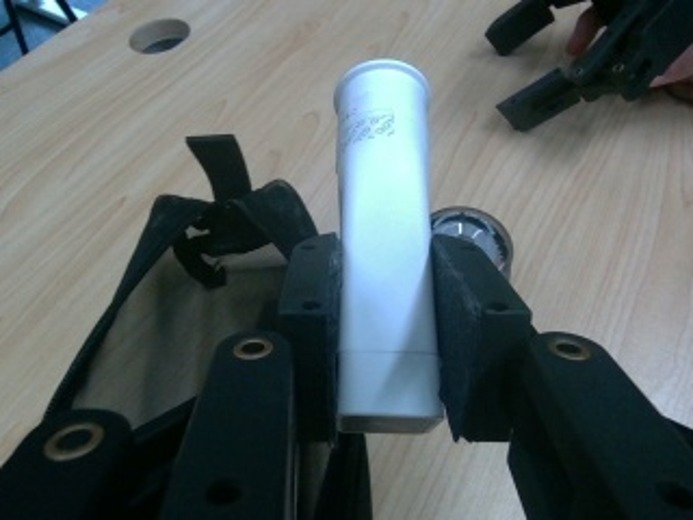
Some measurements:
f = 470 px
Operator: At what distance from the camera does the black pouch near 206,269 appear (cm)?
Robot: 23.3 centimetres
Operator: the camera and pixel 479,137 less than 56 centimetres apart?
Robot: Yes
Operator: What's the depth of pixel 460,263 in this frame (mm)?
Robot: 92 millimetres
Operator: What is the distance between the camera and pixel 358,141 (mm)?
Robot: 128 millimetres
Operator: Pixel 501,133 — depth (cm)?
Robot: 29.1 centimetres
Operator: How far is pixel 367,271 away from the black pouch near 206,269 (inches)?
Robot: 6.0 inches
